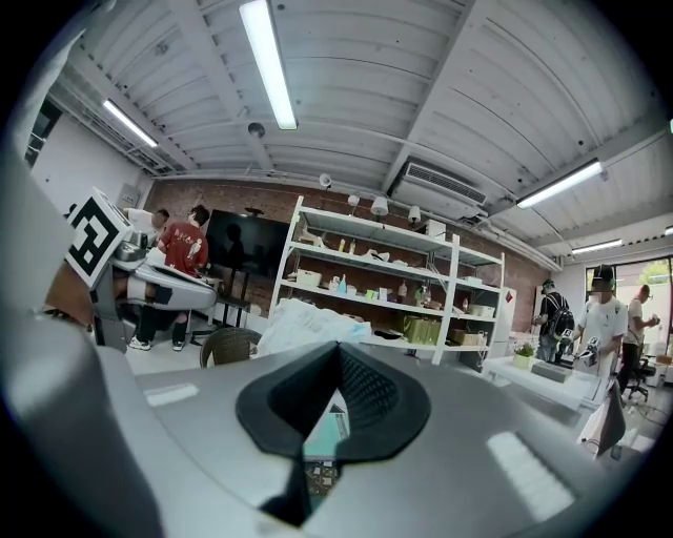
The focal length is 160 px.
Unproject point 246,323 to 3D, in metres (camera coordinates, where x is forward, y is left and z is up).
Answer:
(2.091, 1.406, -0.856)

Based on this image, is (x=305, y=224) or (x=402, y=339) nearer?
(x=402, y=339)

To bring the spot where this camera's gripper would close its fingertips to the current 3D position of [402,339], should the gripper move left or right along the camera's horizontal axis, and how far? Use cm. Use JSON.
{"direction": "right", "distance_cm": 70.4}

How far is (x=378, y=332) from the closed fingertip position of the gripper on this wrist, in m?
1.931

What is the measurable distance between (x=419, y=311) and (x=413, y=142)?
1.834 m

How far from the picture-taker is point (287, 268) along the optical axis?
2173 millimetres

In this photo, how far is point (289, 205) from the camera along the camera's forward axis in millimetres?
2334

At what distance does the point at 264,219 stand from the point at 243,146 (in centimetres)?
148.3

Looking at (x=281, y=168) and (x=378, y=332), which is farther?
(x=281, y=168)

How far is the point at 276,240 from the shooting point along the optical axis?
5.955 feet

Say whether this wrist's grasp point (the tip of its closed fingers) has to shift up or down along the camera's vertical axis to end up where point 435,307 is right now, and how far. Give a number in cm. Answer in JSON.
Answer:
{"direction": "down", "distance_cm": 46.3}

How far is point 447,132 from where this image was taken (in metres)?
1.208

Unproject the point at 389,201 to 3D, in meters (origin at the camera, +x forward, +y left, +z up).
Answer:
(2.262, -0.736, 0.980)

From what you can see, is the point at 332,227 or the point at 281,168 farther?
the point at 281,168

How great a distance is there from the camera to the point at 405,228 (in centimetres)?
236.0

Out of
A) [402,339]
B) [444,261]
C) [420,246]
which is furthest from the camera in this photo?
[444,261]

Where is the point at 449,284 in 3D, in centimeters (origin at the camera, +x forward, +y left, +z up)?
(166.1, -127.9, -21.9)

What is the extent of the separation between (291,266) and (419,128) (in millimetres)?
2221

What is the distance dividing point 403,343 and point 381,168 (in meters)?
2.347

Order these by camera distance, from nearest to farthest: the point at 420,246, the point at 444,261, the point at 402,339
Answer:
1. the point at 402,339
2. the point at 420,246
3. the point at 444,261

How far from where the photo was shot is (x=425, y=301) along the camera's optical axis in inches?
66.15

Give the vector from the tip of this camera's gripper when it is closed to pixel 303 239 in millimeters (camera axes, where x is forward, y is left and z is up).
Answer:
(1654, 420, 356)

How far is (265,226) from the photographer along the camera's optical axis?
180.0 cm

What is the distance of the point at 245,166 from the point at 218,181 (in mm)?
593

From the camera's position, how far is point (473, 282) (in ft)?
5.522

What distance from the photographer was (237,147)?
1972 millimetres

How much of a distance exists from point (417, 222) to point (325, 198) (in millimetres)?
1413
